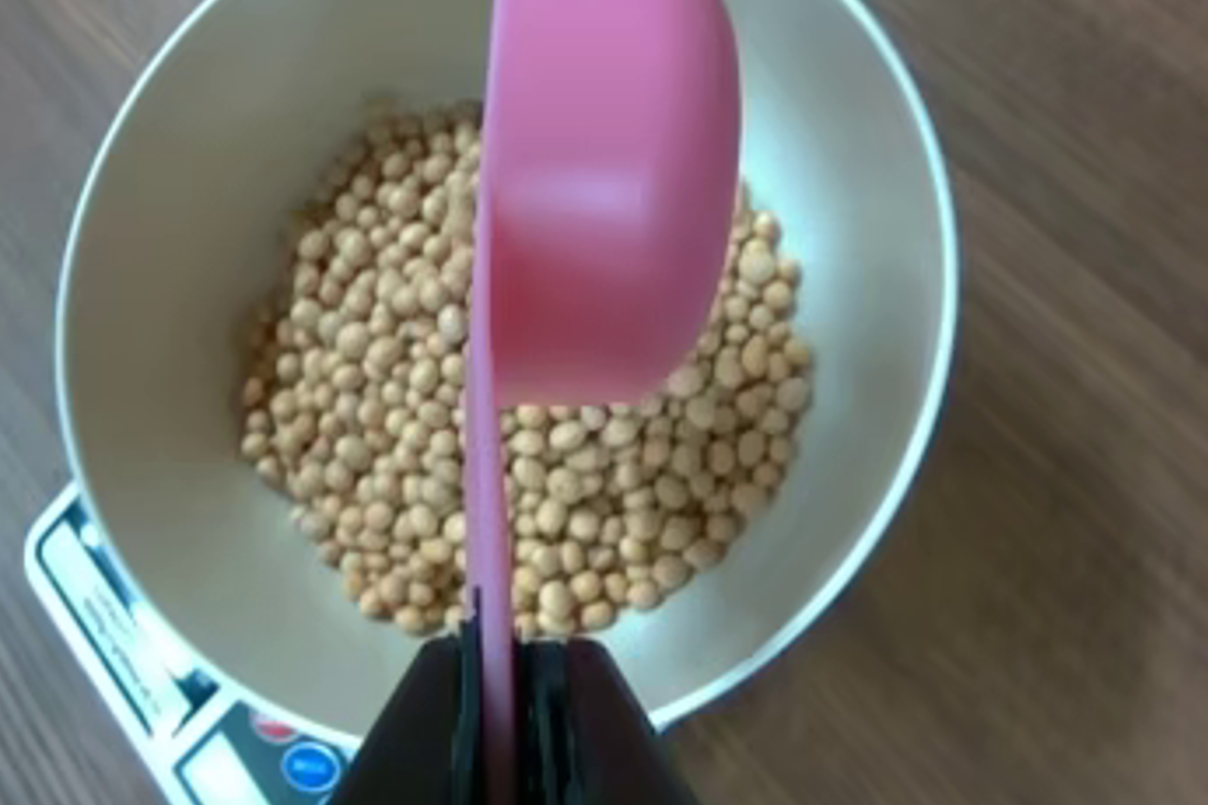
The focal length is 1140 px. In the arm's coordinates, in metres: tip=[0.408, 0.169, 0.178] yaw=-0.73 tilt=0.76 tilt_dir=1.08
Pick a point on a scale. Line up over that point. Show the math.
Scale: pixel (243, 771)
Spot straight below the gripper: (514, 694)
Gap right in the image ≈ -0.109 m
Gap up in the image ≈ -0.027 m
Image right, in the arm's axes = (cos(yaw), sin(yaw)) = (cos(-0.73), sin(-0.73)) = (0.745, -0.667)
Image up, in the arm's axes = (-sin(yaw), cos(yaw)) = (0.667, 0.745)
Move = gap right * image right + gap up * image up = -0.109 * (0.745, -0.667) + (-0.027) * (0.667, 0.745) = (-0.099, 0.053) m
Target = tip + move = (0.408, 0.169) + (-0.099, 0.053) = (0.309, 0.222) m
Length of the move = sqrt((-0.099)^2 + 0.053^2) = 0.112 m
Already lined up (within 0.02 m)? 0.112 >= 0.02, so no
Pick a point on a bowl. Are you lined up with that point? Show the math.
Bowl: pixel (337, 29)
Spot straight below the gripper: (514, 694)
Gap right in the image ≈ -0.066 m
Gap up in the image ≈ 0.132 m
Image right, in the arm's axes = (cos(yaw), sin(yaw)) = (cos(-0.73), sin(-0.73)) = (0.745, -0.667)
Image up, in the arm's axes = (-sin(yaw), cos(yaw)) = (0.667, 0.745)
Move = gap right * image right + gap up * image up = -0.066 * (0.745, -0.667) + 0.132 * (0.667, 0.745) = (0.039, 0.142) m
Target = tip + move = (0.408, 0.169) + (0.039, 0.142) = (0.447, 0.311) m
Length of the move = sqrt(0.039^2 + 0.142^2) = 0.147 m
Lined up (within 0.02 m)? 0.147 >= 0.02, so no
